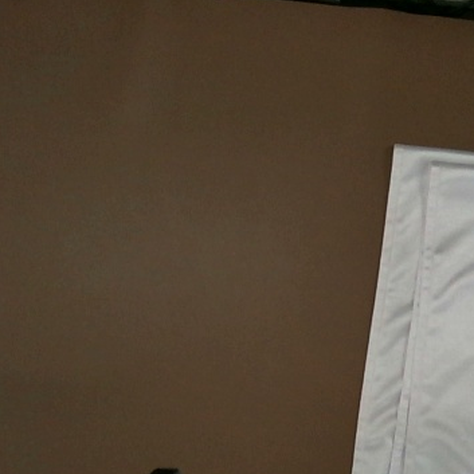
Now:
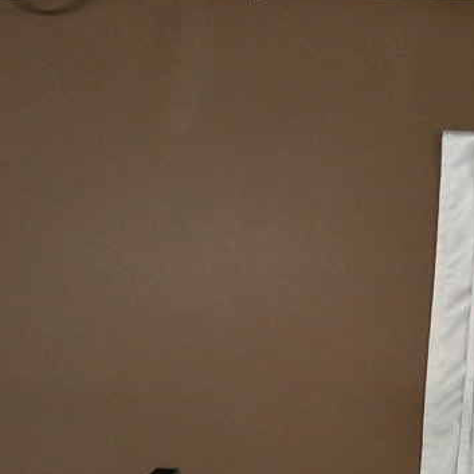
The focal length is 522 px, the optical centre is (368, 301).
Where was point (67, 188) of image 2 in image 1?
[10, 174]
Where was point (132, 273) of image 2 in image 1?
[69, 264]
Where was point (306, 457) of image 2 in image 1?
[234, 465]
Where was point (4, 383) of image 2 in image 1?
out of view
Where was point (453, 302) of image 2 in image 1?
[393, 316]
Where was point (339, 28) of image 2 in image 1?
[298, 36]
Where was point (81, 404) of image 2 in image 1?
[4, 396]
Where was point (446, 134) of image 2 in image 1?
[397, 148]
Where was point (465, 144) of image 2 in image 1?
[415, 158]
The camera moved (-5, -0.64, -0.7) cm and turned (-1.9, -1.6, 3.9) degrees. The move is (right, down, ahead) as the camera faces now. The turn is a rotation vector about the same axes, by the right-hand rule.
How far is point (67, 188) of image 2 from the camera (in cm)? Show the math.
Match in image 1: (10, 174)
Lens distortion: small
Without the rotation = (10, 174) rotated by (1.9, 1.6, -3.9) degrees = (20, 182)
Disparity in x = 20 - 67 = -47 px
Pixels from centre = 20 - 368 = -348 px
Depth = (focal length * move right - pixels from centre * move ahead) / disparity = (522 * (-5) - (-348) * (-0.7)) / (-47) = (-2610 - 243.6) / (-47) = -2853.6 / (-47) = 60.7 cm
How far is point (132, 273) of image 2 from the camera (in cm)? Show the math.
Match in image 1: (69, 264)
Lens distortion: small
Without the rotation = (69, 264) rotated by (1.9, 1.6, -3.9) degrees = (85, 267)
Disparity in x = 85 - 132 = -47 px
Pixels from centre = 85 - 368 = -283 px
Depth = (focal length * move right - pixels from centre * move ahead) / disparity = (522 * (-5) - (-283) * (-0.7)) / (-47) = (-2610 - 198.1) / (-47) = -2808.1 / (-47) = 59.7 cm
